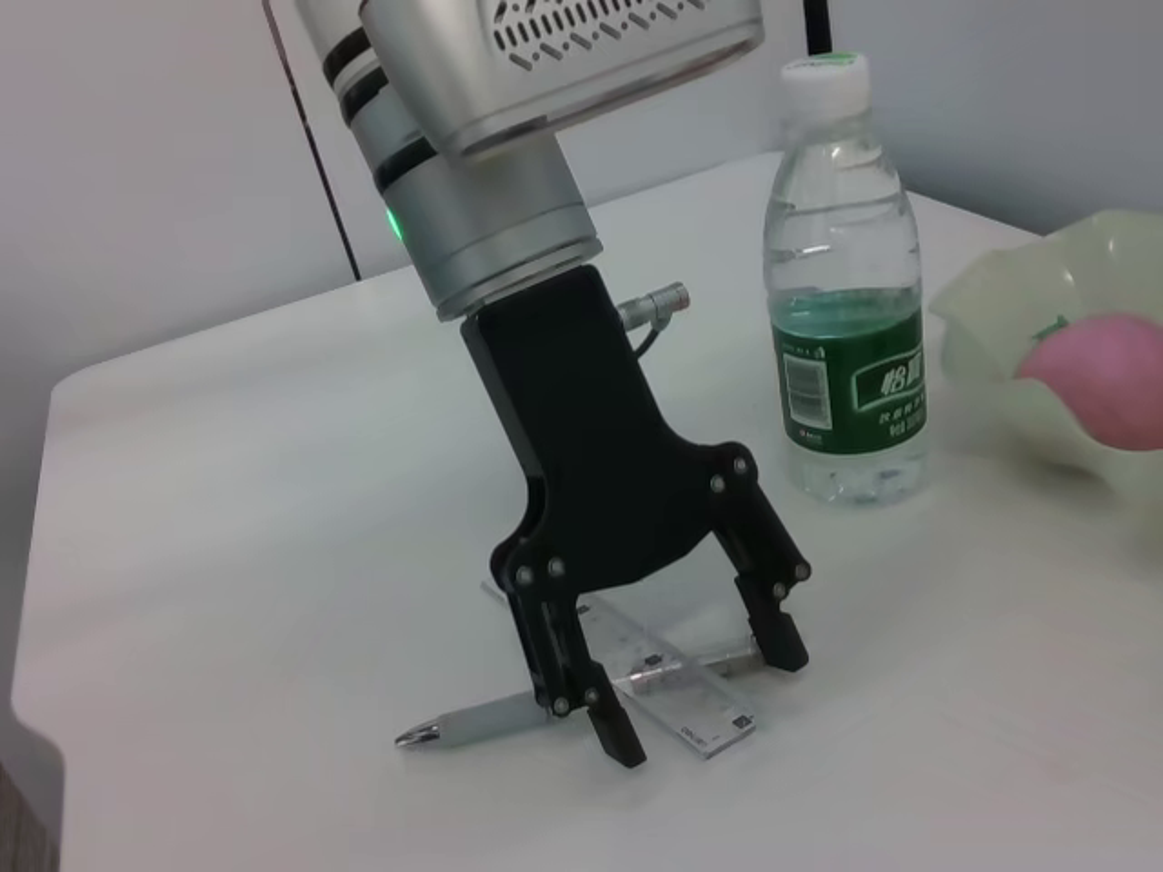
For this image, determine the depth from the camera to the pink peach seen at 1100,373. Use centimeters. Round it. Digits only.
42
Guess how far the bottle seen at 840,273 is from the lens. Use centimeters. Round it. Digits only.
41
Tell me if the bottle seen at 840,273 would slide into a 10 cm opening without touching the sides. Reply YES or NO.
YES
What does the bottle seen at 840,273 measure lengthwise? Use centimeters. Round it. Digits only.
18
